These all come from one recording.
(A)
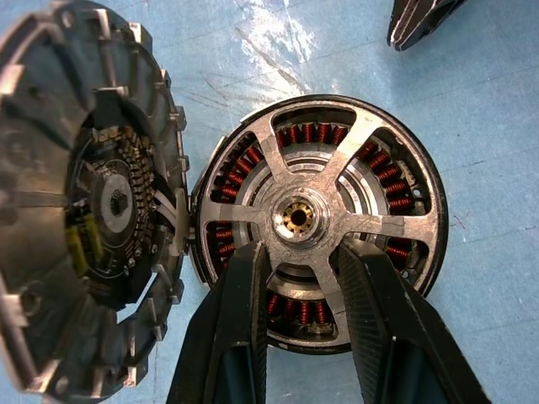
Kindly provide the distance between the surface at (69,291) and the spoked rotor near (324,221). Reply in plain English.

Between the surface at (69,291) and the spoked rotor near (324,221), the distance is 7.1 cm.

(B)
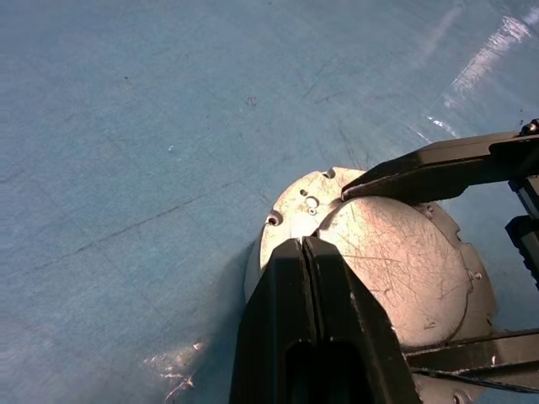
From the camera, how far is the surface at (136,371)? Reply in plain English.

The image puts the surface at (136,371) at a depth of 11.5 cm.

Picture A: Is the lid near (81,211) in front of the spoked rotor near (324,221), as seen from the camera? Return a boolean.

True

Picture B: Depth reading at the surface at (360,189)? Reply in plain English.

The estimated depth of the surface at (360,189) from the camera is 11.9 cm.

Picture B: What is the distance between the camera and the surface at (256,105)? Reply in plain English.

Measured from the camera, the surface at (256,105) is 19.3 cm away.

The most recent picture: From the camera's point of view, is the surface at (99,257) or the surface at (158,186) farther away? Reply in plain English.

Of the surface at (158,186) and the surface at (99,257), the more distant from the viewpoint is the surface at (158,186).

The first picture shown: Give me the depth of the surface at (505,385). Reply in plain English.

The camera sees the surface at (505,385) at a depth of 13.0 cm.

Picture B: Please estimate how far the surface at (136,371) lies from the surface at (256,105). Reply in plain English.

The vector from the surface at (136,371) to the surface at (256,105) has a length of 14.6 cm.

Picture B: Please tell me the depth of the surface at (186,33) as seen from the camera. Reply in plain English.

The z-distance from the camera to the surface at (186,33) is 20.7 cm.

